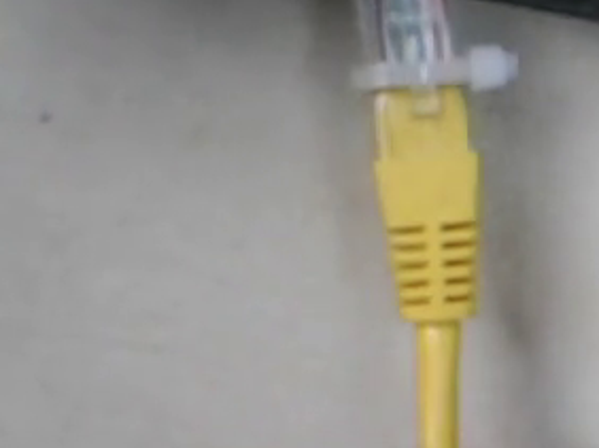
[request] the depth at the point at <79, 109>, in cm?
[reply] I'd estimate 13.4 centimeters.
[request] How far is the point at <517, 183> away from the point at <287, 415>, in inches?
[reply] Around 1.7 inches, point to point.
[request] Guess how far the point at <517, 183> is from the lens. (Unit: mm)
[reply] I'd say 137 millimeters.
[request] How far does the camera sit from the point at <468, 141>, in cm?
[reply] The point at <468, 141> sits about 10.9 centimeters away.
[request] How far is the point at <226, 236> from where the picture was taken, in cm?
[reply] It's roughly 13.6 centimeters from the lens.
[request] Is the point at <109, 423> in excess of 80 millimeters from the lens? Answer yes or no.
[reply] Yes
